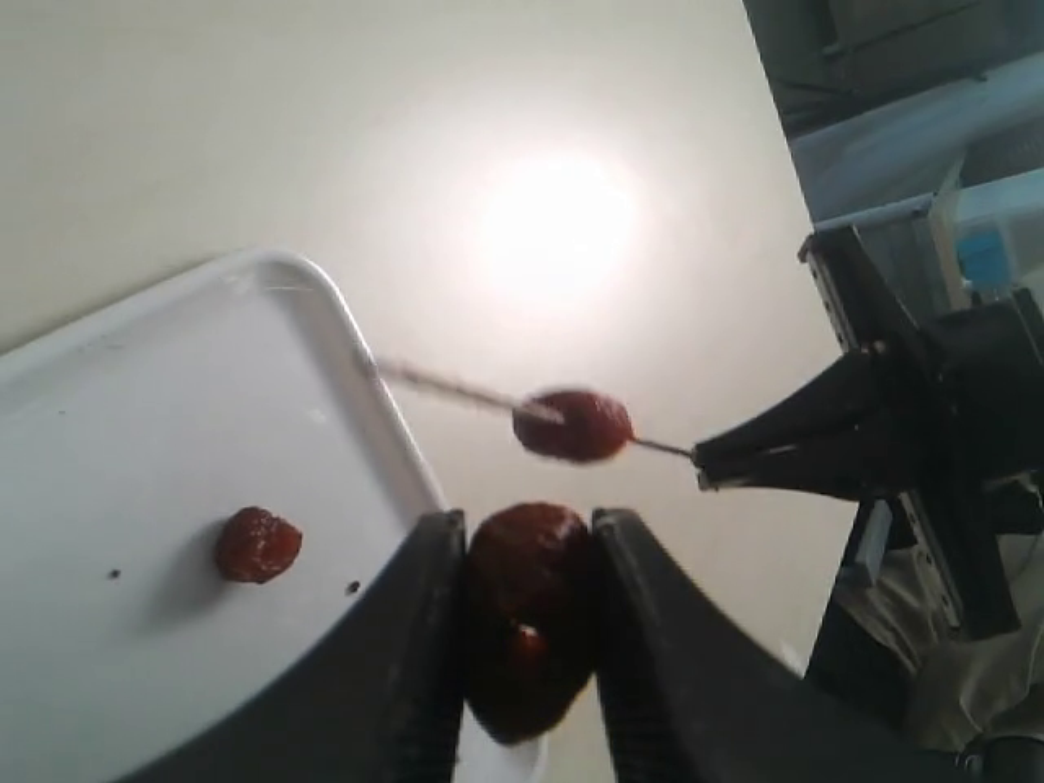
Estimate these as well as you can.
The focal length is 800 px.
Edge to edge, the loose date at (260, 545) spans 24 millimeters.
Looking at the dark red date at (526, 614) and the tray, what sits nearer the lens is the dark red date.
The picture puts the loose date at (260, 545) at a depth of 254 millimeters.
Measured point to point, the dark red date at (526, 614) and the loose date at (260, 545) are 178 millimeters apart.
